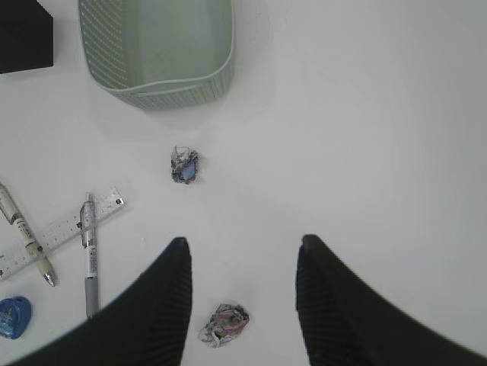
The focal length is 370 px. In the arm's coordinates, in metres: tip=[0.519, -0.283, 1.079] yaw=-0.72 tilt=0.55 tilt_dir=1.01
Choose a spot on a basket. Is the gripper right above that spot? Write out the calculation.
Basket: pixel (157, 53)
Spot straight below the gripper: (262, 222)
Gap right in the picture ≈ -0.128 m
Gap up in the picture ≈ 0.210 m
Picture right, in the arm's axes = (cos(yaw), sin(yaw)) = (cos(-0.72), sin(-0.72)) = (0.752, -0.659)
Picture up, in the arm's axes = (-sin(yaw), cos(yaw)) = (0.659, 0.752)
Move = gap right × picture right + gap up × picture up = -0.128 × (0.752, -0.659) + 0.210 × (0.659, 0.752) = (0.042, 0.242) m
Target = tip + move = (0.519, -0.283) + (0.042, 0.242) = (0.561, -0.041) m
Distance to move = √(0.042² + 0.242²) = 0.246 m
Lined up (within 0.02 m)? 0.246 ≥ 0.02, so no
